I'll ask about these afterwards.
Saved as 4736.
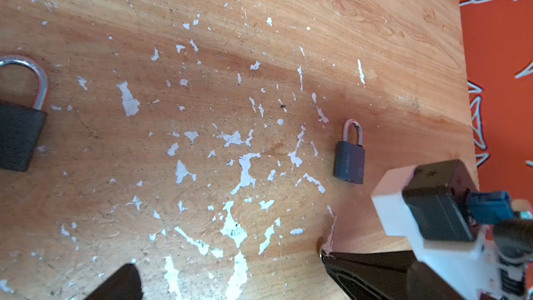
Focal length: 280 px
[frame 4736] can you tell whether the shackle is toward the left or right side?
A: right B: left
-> B: left
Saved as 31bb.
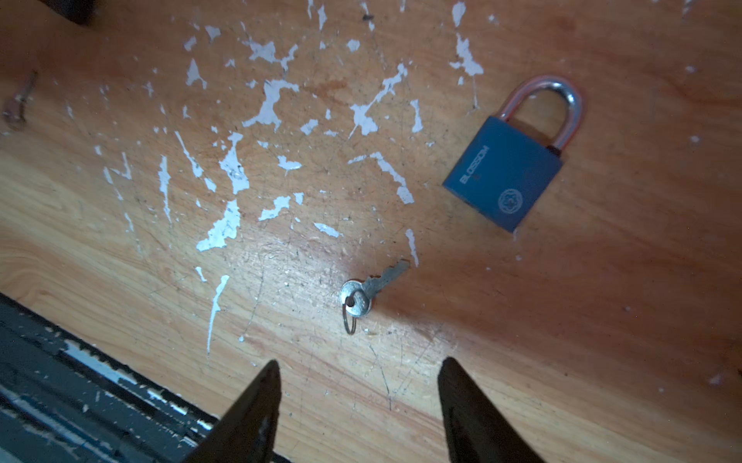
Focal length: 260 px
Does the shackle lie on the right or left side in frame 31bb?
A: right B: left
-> A: right
